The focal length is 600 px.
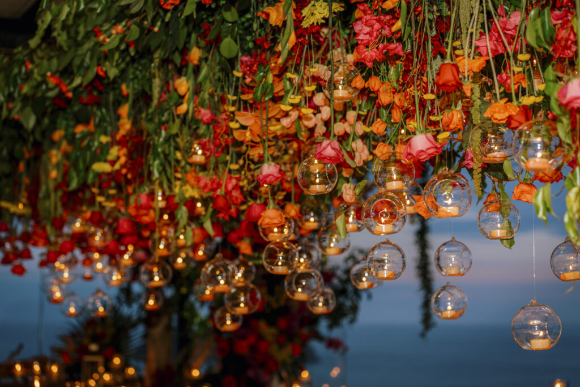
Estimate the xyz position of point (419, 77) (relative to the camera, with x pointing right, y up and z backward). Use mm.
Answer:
(309, 276, -1443)

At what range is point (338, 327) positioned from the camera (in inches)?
169

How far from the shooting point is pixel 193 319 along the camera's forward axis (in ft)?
16.3

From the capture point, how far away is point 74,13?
1936 millimetres

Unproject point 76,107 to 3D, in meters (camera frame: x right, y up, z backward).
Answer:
(-0.95, 0.38, -2.68)

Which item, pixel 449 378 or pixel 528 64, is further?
pixel 449 378

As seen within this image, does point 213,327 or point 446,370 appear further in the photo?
point 213,327

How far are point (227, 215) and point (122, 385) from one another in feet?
9.19

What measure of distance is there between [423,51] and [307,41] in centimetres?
31

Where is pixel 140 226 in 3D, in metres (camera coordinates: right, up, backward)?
(-0.75, -0.17, -3.04)

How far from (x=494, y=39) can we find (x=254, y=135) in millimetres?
745

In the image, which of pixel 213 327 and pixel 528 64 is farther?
pixel 213 327

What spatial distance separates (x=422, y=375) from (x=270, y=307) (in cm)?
110

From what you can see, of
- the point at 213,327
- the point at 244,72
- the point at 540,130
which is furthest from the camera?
the point at 213,327

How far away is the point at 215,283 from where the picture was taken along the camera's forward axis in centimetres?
214

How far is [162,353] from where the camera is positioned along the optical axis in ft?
16.5

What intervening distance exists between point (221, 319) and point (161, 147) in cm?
69

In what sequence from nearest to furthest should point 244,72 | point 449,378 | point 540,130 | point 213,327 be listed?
1. point 540,130
2. point 244,72
3. point 449,378
4. point 213,327

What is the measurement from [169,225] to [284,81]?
3.76ft

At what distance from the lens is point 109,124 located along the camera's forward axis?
266 cm

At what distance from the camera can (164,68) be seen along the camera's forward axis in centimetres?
224

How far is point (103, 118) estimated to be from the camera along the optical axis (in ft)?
8.82

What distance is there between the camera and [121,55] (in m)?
2.17
